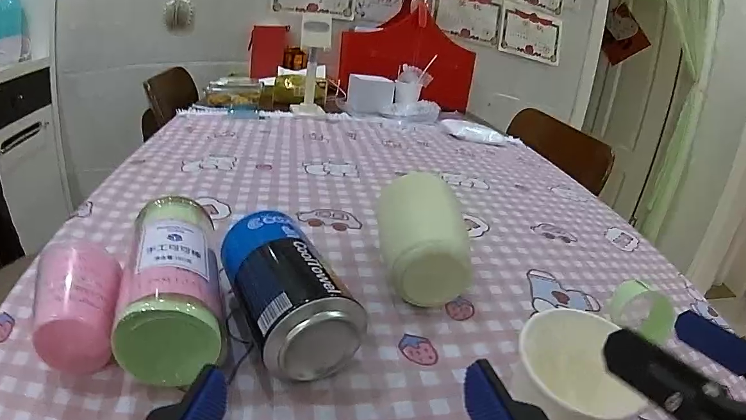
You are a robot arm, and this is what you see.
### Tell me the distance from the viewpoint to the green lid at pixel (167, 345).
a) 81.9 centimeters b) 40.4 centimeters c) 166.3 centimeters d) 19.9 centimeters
d

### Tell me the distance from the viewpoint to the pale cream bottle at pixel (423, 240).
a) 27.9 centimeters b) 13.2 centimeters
a

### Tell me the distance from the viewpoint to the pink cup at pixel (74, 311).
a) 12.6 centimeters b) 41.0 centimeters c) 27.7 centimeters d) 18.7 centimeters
d

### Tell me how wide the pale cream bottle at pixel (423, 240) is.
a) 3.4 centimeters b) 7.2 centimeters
b

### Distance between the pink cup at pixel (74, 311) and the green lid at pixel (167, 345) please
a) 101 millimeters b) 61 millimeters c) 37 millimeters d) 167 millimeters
b

